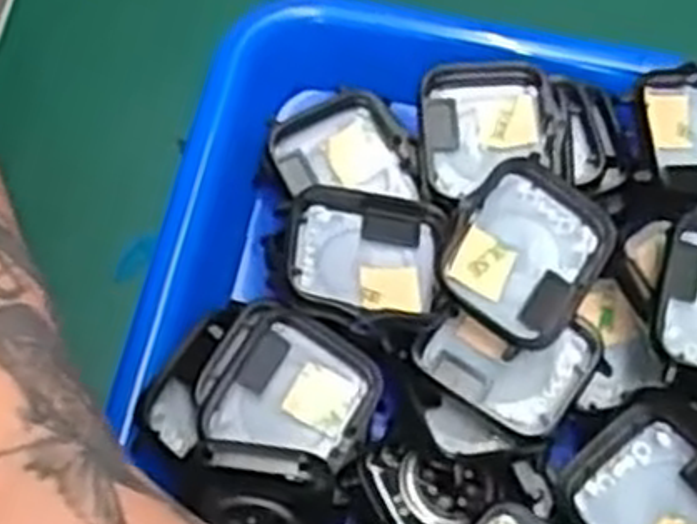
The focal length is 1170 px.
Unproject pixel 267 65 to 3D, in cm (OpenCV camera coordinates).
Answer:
(-2.5, -6.0, 35.9)

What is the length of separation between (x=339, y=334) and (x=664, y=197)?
97 mm

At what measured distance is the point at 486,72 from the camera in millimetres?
331

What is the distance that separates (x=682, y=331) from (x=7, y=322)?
16.6cm

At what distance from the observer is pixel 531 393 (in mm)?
304

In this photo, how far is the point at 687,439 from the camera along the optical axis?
290mm

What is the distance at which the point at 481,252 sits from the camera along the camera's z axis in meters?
0.30

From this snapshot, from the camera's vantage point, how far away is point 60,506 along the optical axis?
0.20 m

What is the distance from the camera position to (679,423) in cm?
29.1

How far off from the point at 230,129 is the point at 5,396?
6.21 inches

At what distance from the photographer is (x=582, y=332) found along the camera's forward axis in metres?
0.31

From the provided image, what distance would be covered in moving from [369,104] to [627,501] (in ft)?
0.42

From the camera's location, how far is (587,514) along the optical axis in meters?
0.29

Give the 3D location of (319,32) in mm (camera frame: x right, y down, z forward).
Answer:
(-9, -70, 358)

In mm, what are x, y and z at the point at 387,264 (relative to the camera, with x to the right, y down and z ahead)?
(10, 1, 314)

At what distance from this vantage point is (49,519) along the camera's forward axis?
0.657 feet
